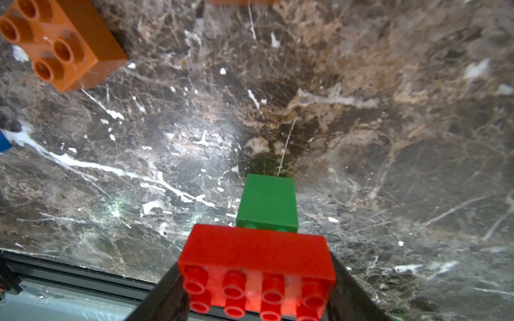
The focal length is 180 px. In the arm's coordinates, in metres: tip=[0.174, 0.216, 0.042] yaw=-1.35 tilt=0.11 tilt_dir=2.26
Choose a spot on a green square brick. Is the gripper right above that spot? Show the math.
Green square brick: at (268, 202)
Where the gripper would land: (257, 262)
Gap right in the image ≈ 0.004 m
Gap up in the image ≈ 0.022 m
Image right, in the arm's axes = (cos(yaw), sin(yaw)) = (cos(-1.35), sin(-1.35)) = (0.219, -0.976)
Image up, in the arm's axes = (-sin(yaw), cos(yaw)) = (0.976, 0.219)
Move = gap right × image right + gap up × image up = 0.004 × (0.219, -0.976) + 0.022 × (0.976, 0.219) = (0.022, 0.001) m
Goal = tip + move = (0.174, 0.216) + (0.022, 0.001) = (0.196, 0.217) m
Distance to move = √(0.022² + 0.001²) = 0.022 m
Lined up (within 0.02 m)? 0.022 ≥ 0.02, so no
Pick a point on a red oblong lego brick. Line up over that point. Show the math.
Red oblong lego brick: at (255, 249)
Where the gripper would land: (257, 262)
Gap right in the image ≈ 0.000 m
Gap up in the image ≈ 0.022 m
Image right, in the arm's axes = (cos(yaw), sin(yaw)) = (cos(-1.35), sin(-1.35)) = (0.219, -0.976)
Image up, in the arm's axes = (-sin(yaw), cos(yaw)) = (0.976, 0.219)
Move = gap right × image right + gap up × image up = 0.000 × (0.219, -0.976) + 0.022 × (0.976, 0.219) = (0.021, 0.005) m
Goal = tip + move = (0.174, 0.216) + (0.021, 0.005) = (0.195, 0.221) m
Distance to move = √(0.021² + 0.005²) = 0.022 m
Lined up before moving (within 0.02 m)? 0.022 ≥ 0.02, so no
